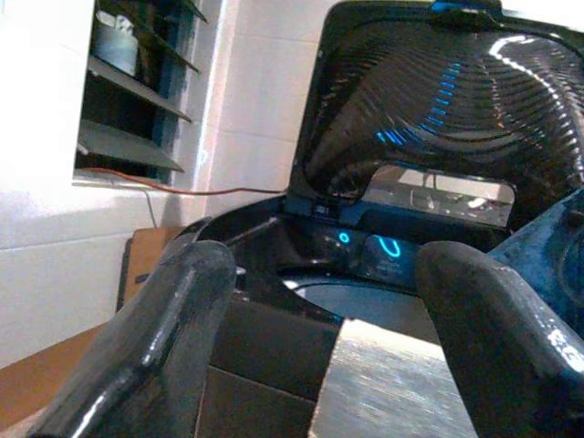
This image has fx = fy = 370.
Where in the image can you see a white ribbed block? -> There isn't a white ribbed block in this view.
Next, the distance between the raised lid at 429,101 and pixel 91,309. -> About 75.5 cm, straight-line.
